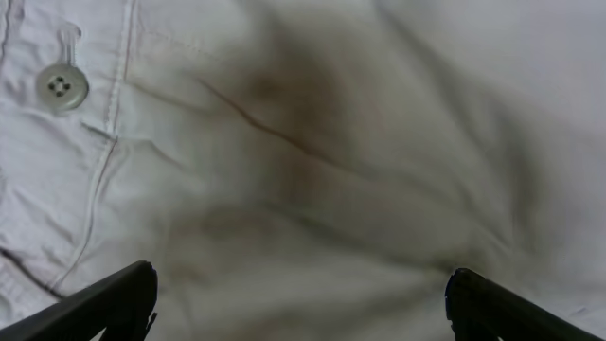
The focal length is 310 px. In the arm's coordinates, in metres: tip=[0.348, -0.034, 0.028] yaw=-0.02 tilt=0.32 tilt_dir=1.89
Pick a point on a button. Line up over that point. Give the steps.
Button: pixel (62, 84)
Spot straight below the gripper: (308, 248)
Gap right in the picture ≈ -0.105 m
Gap up in the picture ≈ 0.063 m
Picture right, in the arm's axes = (cos(yaw), sin(yaw)) = (cos(-0.02), sin(-0.02)) = (1.000, -0.020)
Picture up, in the arm's axes = (-sin(yaw), cos(yaw)) = (0.020, 1.000)
Move = gap right × picture right + gap up × picture up = -0.105 × (1.000, -0.020) + 0.063 × (0.020, 1.000) = (-0.104, 0.065) m
Target = tip + move = (0.348, -0.034) + (-0.104, 0.065) = (0.244, 0.031) m
Distance to move = √((-0.104)² + 0.065²) = 0.123 m
Lined up to begin with (within 0.02 m)? 0.123 ≥ 0.02, so no
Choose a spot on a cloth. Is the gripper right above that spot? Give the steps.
Cloth: pixel (316, 151)
Spot straight below the gripper: (308, 248)
Gap right in the picture ≈ 0.002 m
Gap up in the picture ≈ 0.038 m
Picture right, in the arm's axes = (cos(yaw), sin(yaw)) = (cos(-0.02), sin(-0.02)) = (1.000, -0.020)
Picture up, in the arm's axes = (-sin(yaw), cos(yaw)) = (0.020, 1.000)
Move = gap right × picture right + gap up × picture up = 0.002 × (1.000, -0.020) + 0.038 × (0.020, 1.000) = (0.003, 0.038) m
Target = tip + move = (0.348, -0.034) + (0.003, 0.038) = (0.351, 0.004) m
Distance to move = √(0.003² + 0.038²) = 0.038 m
Lined up (within 0.02 m)? 0.038 ≥ 0.02, so no
